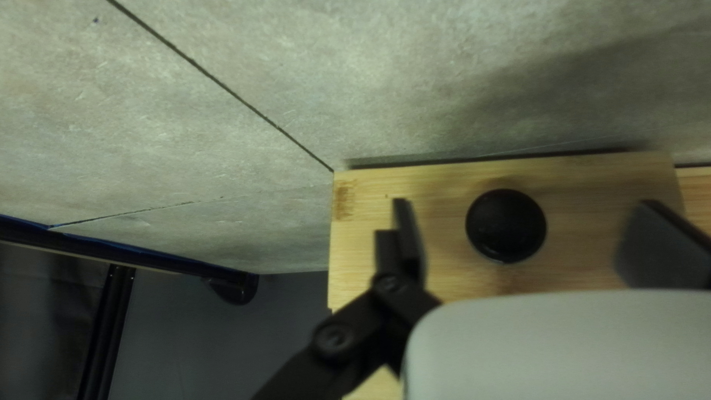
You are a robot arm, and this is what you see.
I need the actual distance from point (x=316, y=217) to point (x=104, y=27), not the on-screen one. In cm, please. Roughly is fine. Around 21 centimetres
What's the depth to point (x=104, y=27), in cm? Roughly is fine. Around 12 centimetres
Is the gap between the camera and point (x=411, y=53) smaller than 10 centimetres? No
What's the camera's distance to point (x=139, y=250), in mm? Around 441 millimetres
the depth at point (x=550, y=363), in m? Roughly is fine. Around 0.07 metres
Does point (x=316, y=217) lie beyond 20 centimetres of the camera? Yes
